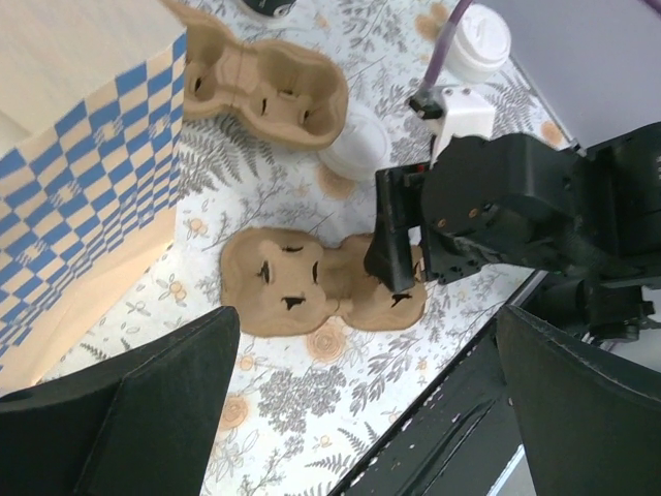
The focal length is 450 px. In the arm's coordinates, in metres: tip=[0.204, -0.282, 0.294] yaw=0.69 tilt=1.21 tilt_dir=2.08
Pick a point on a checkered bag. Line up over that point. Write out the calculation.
Checkered bag: at (46, 211)
Where the gripper would land: (234, 356)
Error right in the image: about -0.107 m
Error up in the image: about 0.037 m
Image right, in the arm's axes = (cos(yaw), sin(yaw)) = (cos(0.69), sin(0.69)) = (0.771, 0.637)
Image up, in the arm's axes = (-sin(yaw), cos(yaw)) = (-0.637, 0.771)
Move = error right * image right + error up * image up = -0.107 * (0.771, 0.637) + 0.037 * (-0.637, 0.771) = (-0.106, -0.040) m
New position = tip + move = (0.204, -0.282) + (-0.106, -0.040) = (0.098, -0.322) m
Distance to move = sqrt((-0.106)^2 + (-0.040)^2) = 0.113 m
Lined up already (within 0.02 m)? 0.113 >= 0.02, so no
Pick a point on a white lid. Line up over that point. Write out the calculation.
White lid: at (356, 154)
Where the gripper would land: (234, 356)
Error right in the image: about 0.108 m
Error up in the image: about 0.217 m
Image right, in the arm's axes = (cos(yaw), sin(yaw)) = (cos(0.69), sin(0.69)) = (0.771, 0.637)
Image up, in the arm's axes = (-sin(yaw), cos(yaw)) = (-0.637, 0.771)
Move = error right * image right + error up * image up = 0.108 * (0.771, 0.637) + 0.217 * (-0.637, 0.771) = (-0.055, 0.236) m
New position = tip + move = (0.204, -0.282) + (-0.055, 0.236) = (0.149, -0.046) m
Distance to move = sqrt((-0.055)^2 + 0.236^2) = 0.242 m
Lined up already (within 0.02 m)? 0.242 >= 0.02, so no
